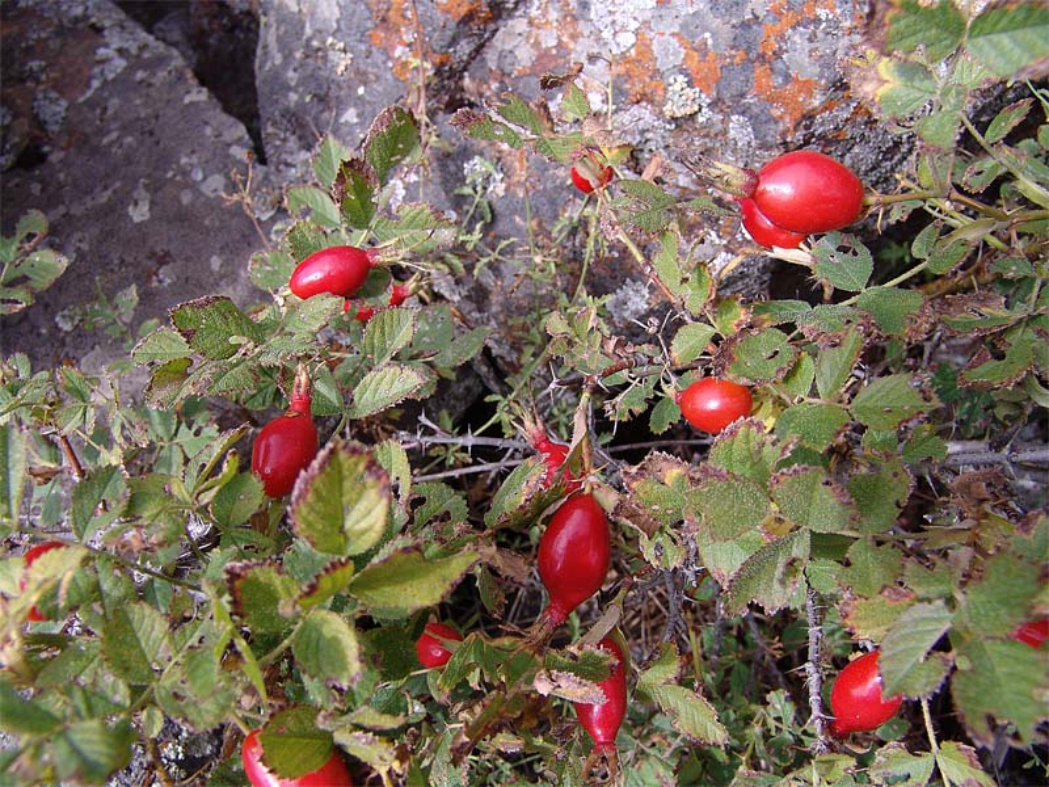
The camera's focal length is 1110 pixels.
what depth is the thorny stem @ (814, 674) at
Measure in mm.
228
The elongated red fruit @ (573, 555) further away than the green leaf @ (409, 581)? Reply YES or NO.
YES
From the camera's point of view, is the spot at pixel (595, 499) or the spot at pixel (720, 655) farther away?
spot at pixel (720, 655)
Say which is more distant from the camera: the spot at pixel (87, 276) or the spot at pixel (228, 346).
spot at pixel (87, 276)
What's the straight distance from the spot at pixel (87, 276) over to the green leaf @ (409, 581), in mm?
184
